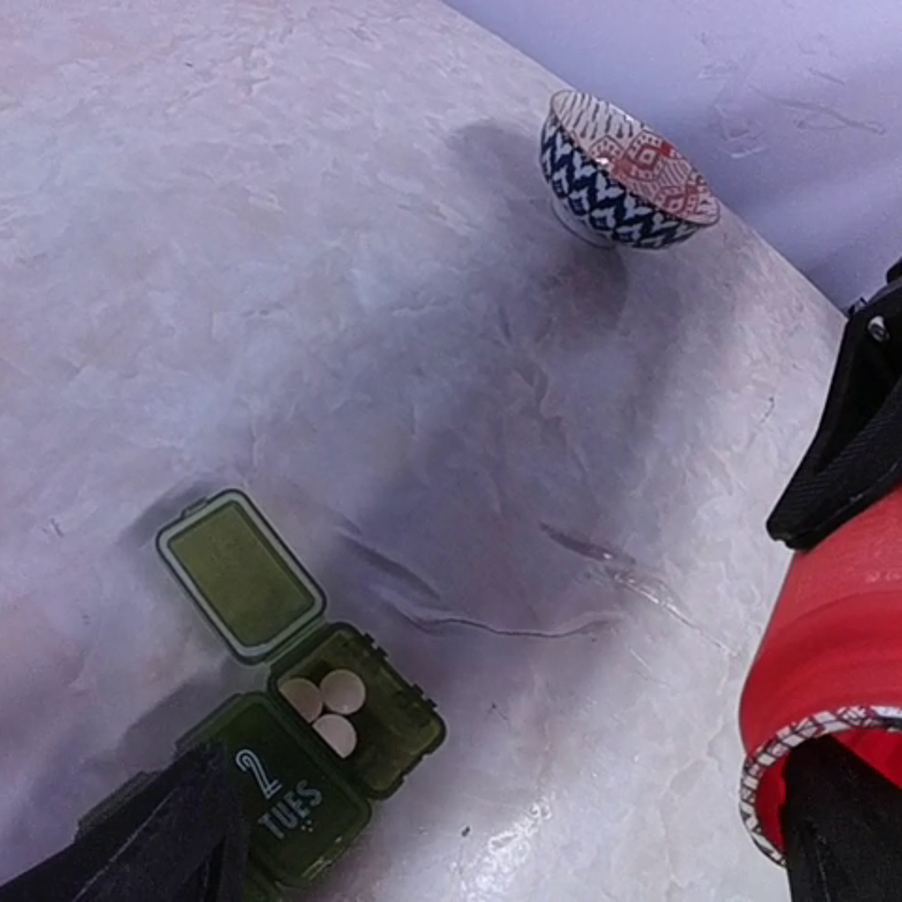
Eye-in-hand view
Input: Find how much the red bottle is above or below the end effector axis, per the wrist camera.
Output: up 1.1in
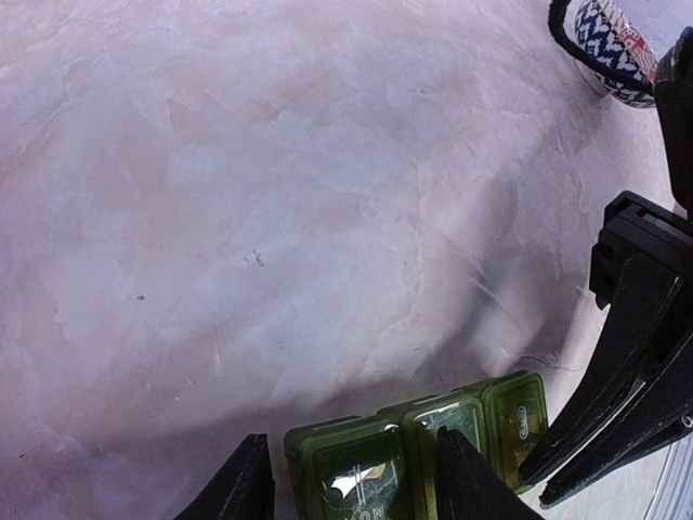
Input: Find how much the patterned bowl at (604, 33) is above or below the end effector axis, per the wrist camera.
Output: up 5.8in
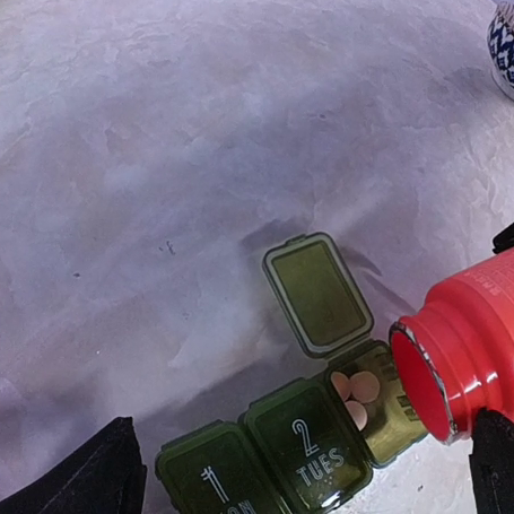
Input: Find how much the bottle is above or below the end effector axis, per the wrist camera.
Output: up 1.1in
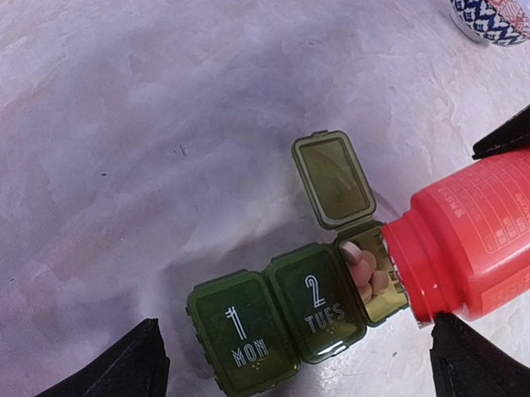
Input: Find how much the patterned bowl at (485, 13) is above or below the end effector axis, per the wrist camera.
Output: up 4.7in
